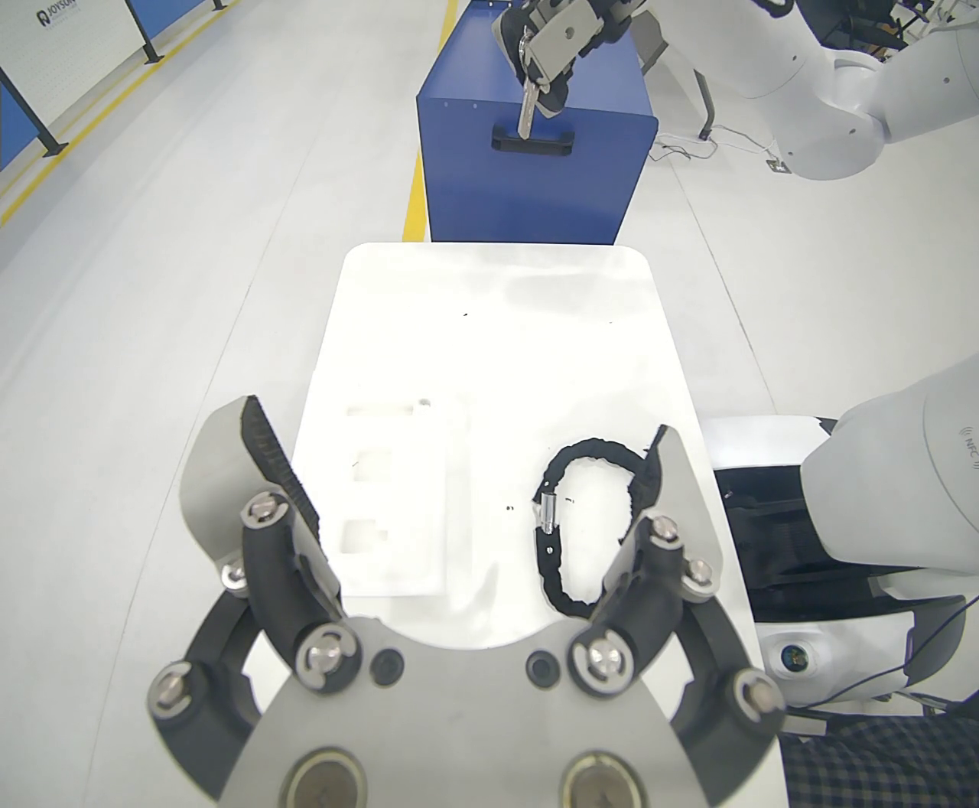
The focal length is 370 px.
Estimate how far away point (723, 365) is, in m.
1.366
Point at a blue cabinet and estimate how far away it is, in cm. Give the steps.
Location: (535, 191)
Endpoints: (419, 120), (658, 125)
Apparent size = √((658 - 419)² + (125 - 120)²) = 239 px
Physical size ≈ 40.7 cm
Distance = focal length · physical size / apparent size = 370 · 40.7 / 239 = 63.0 cm
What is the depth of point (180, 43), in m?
2.958
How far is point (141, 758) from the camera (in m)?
0.809
